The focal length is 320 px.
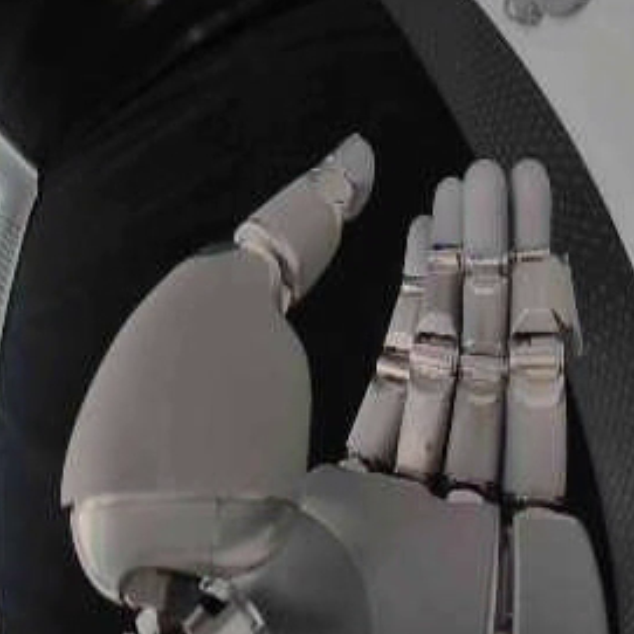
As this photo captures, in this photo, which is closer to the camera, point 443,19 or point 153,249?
point 443,19

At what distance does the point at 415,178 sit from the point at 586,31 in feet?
1.598

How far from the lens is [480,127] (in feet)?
0.802

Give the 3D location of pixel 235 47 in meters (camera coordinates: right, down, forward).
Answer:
(-0.279, -0.704, 0.894)

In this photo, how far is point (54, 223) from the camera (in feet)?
2.939

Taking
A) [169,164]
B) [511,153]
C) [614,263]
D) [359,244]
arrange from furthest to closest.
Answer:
[169,164], [359,244], [511,153], [614,263]

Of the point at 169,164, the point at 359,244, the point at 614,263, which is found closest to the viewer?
the point at 614,263

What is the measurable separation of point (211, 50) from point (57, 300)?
826mm

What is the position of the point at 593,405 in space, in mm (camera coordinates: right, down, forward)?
(206, 58, 185)

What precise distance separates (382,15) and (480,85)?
0.771 metres

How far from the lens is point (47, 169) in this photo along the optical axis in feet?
3.562

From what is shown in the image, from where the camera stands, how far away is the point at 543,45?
128 mm

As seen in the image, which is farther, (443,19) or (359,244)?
(359,244)

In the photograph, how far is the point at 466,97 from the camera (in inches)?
9.73

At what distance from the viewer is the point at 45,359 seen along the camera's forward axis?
698 mm

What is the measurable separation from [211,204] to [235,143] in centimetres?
14.9

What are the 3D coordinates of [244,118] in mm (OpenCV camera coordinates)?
(-188, -402, 746)

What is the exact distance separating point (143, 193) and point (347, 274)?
0.593 metres

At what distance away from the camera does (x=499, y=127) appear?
0.215 metres

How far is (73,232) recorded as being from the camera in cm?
82.6

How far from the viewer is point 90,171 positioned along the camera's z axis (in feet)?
3.002

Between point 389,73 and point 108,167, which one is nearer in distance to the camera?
point 389,73

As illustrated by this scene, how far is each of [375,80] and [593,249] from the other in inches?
26.73
